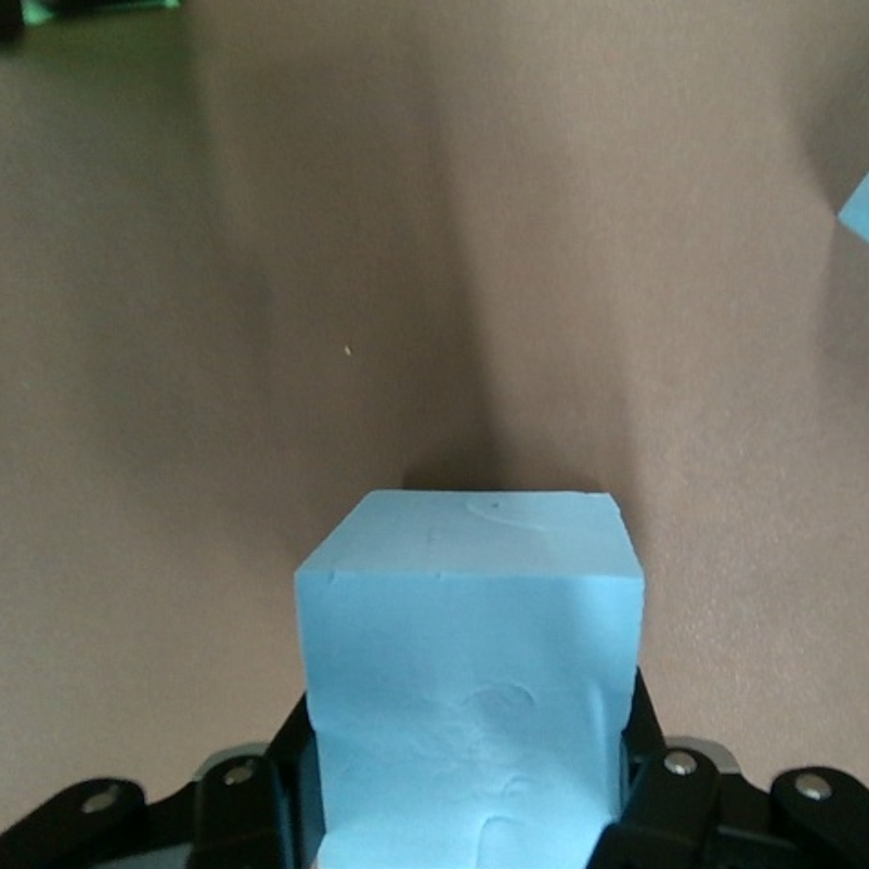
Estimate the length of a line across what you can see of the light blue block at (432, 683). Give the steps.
True size ~ 5.5 cm
Endpoints: (308, 682), (633, 685)
Apparent size = sqrt((633 - 308)**2 + (685 - 682)**2) = 325 px
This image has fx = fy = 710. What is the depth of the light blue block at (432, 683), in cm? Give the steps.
Depth = focal length * true size / apparent size = 710 * 5.5 / 325 = 12.0 cm
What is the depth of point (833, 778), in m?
0.105
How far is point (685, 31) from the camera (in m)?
0.162
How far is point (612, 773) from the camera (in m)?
0.121
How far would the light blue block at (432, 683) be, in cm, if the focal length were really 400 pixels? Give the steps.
Depth = focal length * true size / apparent size = 400 * 5.5 / 325 = 6.8 cm
